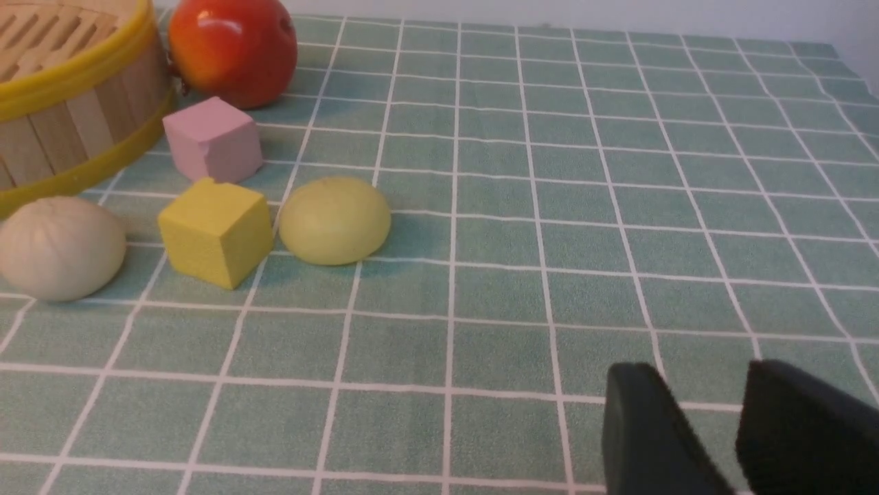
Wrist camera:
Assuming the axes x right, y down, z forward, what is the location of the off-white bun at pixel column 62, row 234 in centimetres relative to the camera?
[-17.1, -1.1, 27.5]

